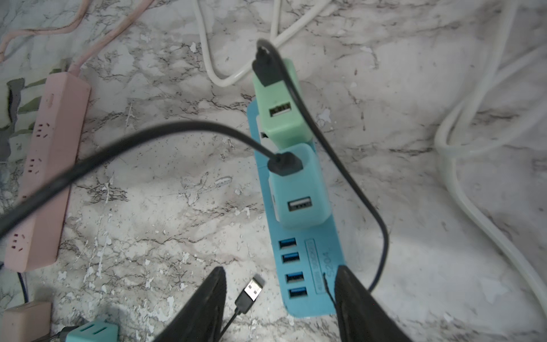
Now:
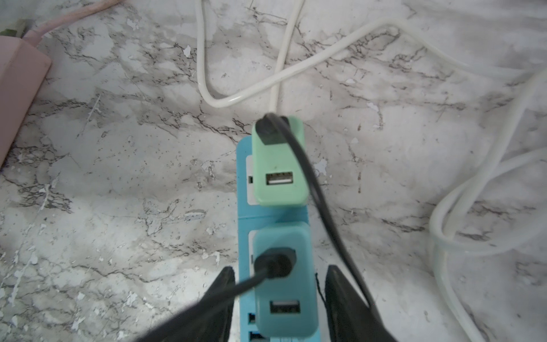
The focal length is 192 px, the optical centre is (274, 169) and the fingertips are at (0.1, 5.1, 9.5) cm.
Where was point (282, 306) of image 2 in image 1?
[298, 205]
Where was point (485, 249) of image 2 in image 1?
[487, 144]
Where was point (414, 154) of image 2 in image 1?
[412, 83]
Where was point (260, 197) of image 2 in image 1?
[267, 127]
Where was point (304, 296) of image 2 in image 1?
[313, 192]
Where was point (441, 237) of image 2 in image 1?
[445, 147]
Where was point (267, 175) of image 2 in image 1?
[270, 110]
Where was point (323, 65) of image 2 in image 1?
[313, 24]
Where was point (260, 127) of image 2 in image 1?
[257, 66]
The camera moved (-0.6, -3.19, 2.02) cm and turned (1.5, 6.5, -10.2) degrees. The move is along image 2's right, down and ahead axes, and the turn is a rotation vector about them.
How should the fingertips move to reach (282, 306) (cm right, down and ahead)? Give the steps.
Same point in image 1: (298, 205)
Lens distortion: small
Without the rotation = (298, 205) rotated by (-1.5, -6.5, 10.2) degrees = (269, 212)
Disparity in y = 212 - 306 = -94 px
Pixels from centre = 212 - 169 = 43 px
Depth = (focal length * move down - pixels from centre * move ahead) / disparity = (192 * (-3.19) - 43 * 2.02) / (-94) = (-612.48 - 86.86) / (-94) = -699.34 / (-94) = 7.4 cm
Right of the camera: about 0.3 cm
Down from the camera: about 4.9 cm
From the fingertips = (right, down, depth) - fingertips = (0.3, 4.9, 7.4) - (0.1, 5.1, 9.5) = (0.2, -0.2, -2.1) cm
Would closing now pinch that exact spot? maybe
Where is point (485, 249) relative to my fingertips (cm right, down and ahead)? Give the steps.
Same point in image 1: (487, 144)
Lens distortion: small, but non-square pixels can throw off triangulation
Depth: about 12.9 cm
Right of the camera: about 14.3 cm
Down from the camera: about 5.0 cm
From the fingertips = (right, down, depth) - fingertips = (14.3, 5.0, 12.9) - (0.1, 5.1, 9.5) = (14.2, -0.1, 3.4) cm
Would closing now pinch that exact spot? no
